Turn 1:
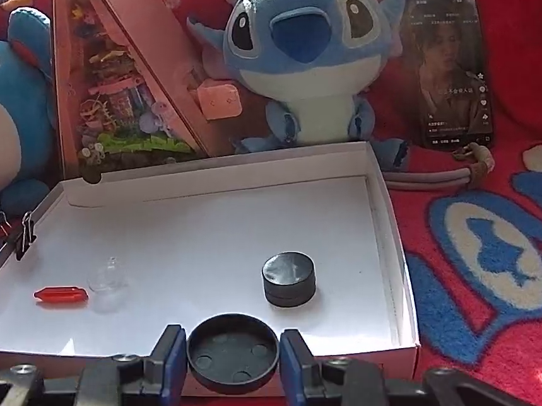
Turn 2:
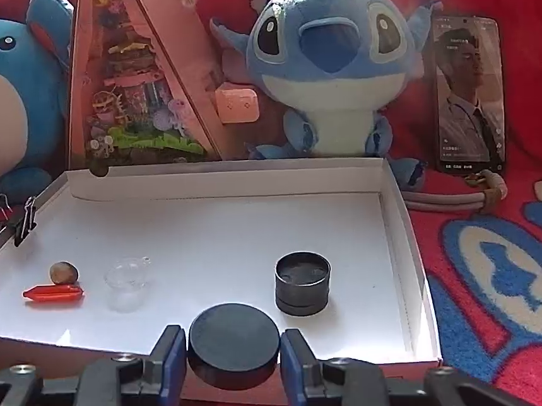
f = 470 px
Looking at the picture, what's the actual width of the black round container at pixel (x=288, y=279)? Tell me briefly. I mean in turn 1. 33 millimeters
